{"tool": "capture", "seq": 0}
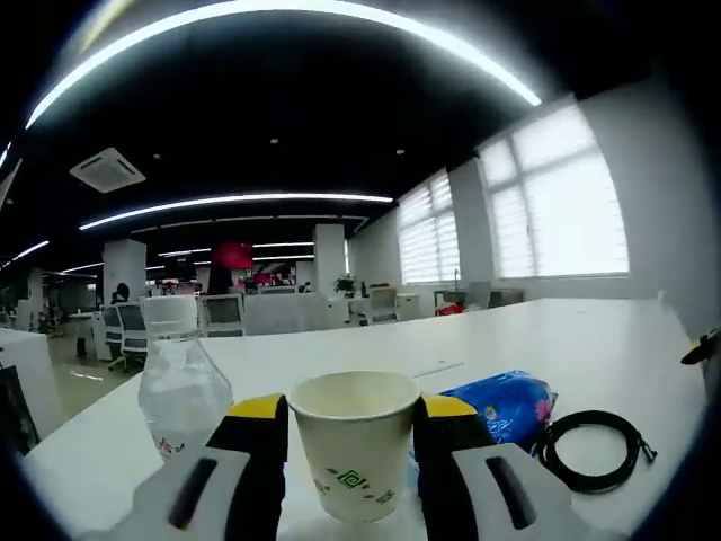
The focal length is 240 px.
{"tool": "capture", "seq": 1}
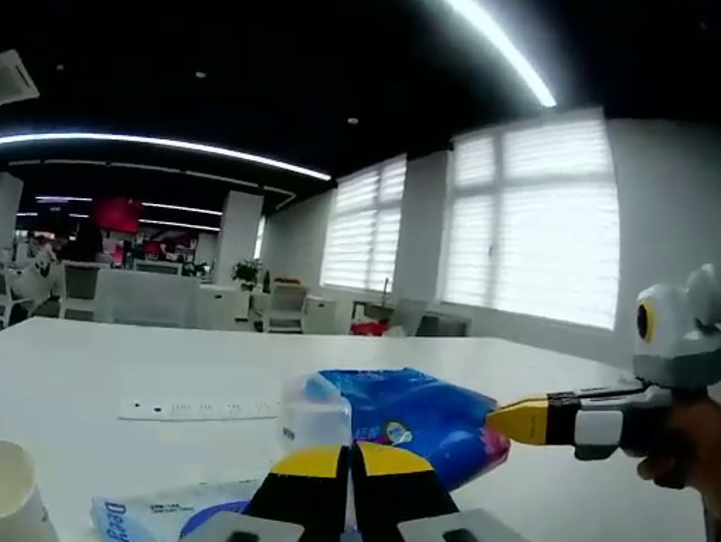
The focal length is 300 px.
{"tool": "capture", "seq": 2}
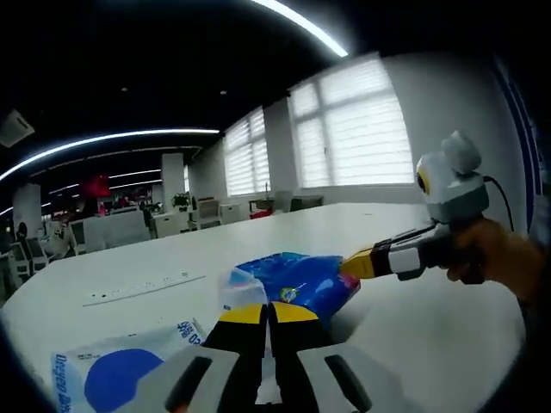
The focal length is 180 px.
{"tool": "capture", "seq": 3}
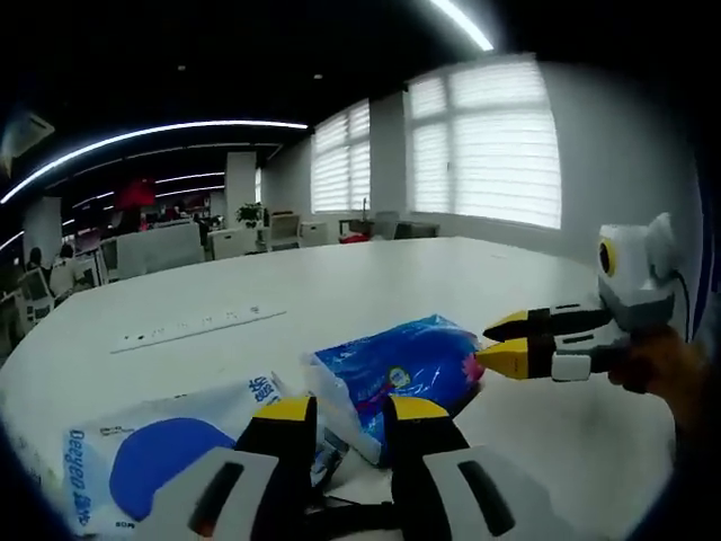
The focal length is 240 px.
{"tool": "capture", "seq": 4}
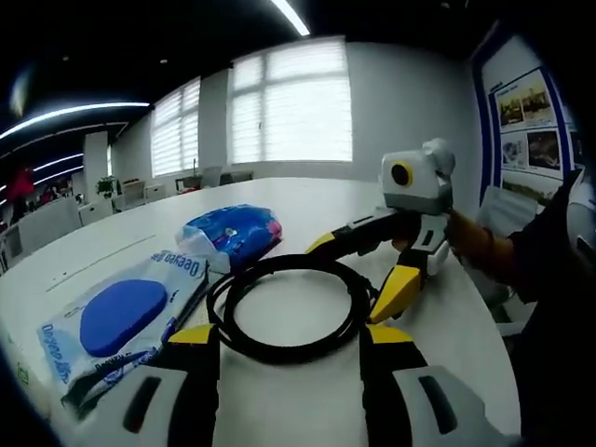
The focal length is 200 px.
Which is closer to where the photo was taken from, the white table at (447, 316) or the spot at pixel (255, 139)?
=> the white table at (447, 316)
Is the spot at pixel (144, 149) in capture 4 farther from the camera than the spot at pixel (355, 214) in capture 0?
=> no
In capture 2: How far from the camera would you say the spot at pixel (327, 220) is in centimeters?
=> 87.9 cm
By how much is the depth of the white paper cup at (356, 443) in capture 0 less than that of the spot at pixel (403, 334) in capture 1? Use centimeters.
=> 222.9 cm
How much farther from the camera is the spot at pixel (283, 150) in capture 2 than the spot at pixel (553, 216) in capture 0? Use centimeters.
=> 112.2 cm
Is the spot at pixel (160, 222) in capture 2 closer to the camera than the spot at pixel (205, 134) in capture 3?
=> yes
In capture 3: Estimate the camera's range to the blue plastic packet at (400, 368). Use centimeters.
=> 16.8 cm
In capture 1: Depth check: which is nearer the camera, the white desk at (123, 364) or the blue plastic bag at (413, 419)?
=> the blue plastic bag
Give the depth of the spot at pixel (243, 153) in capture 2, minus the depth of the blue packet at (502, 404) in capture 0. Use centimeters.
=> 350.9 cm
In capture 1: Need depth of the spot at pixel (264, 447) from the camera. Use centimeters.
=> 28.7 cm
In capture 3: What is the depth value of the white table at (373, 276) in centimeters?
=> 57.2 cm
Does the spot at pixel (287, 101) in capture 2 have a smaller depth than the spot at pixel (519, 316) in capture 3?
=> no
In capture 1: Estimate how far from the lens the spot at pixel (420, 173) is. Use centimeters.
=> 318.2 cm
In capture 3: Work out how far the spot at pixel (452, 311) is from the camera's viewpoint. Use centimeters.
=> 36.9 cm
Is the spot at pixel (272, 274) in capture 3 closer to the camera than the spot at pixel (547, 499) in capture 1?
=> no
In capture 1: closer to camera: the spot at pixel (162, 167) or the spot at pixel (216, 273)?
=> the spot at pixel (162, 167)
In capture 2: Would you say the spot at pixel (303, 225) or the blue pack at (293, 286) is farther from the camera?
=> the spot at pixel (303, 225)
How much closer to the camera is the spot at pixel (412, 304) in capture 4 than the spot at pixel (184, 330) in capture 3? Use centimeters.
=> 12.6 cm
